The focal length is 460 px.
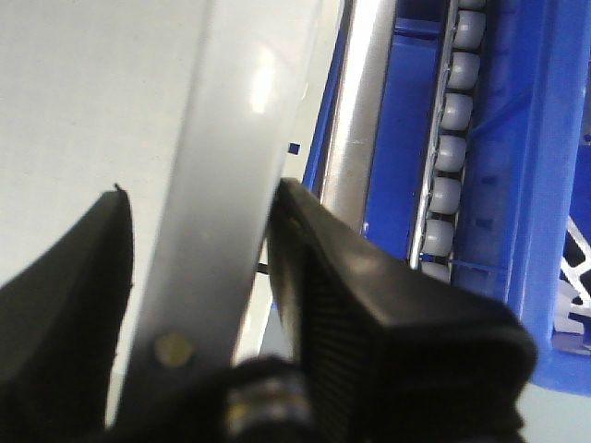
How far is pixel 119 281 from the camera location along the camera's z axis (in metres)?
0.101

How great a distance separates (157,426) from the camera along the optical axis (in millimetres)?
52

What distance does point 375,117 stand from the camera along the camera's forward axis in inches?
13.41

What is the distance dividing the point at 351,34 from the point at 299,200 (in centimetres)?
27.8

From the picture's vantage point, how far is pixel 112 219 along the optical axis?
0.322 ft

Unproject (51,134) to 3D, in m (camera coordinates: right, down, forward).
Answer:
(-0.164, -0.049, 0.310)

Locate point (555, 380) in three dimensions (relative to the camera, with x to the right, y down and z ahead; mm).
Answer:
(114, 77, 202)

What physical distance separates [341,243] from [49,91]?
0.298 meters

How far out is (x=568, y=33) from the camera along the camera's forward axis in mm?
212

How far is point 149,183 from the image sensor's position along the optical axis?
297mm

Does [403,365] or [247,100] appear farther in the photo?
[247,100]

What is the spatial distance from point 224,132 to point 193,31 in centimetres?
25.1

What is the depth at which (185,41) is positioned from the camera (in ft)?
1.008

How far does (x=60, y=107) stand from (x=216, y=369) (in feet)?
0.944

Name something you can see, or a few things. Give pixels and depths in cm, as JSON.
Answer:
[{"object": "metal bar", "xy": [355, 92], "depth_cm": 34.2}]

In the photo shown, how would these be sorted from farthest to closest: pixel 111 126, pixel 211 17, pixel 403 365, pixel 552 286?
pixel 111 126 → pixel 552 286 → pixel 211 17 → pixel 403 365

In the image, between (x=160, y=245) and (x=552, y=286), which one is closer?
(x=160, y=245)

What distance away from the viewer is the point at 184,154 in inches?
3.42
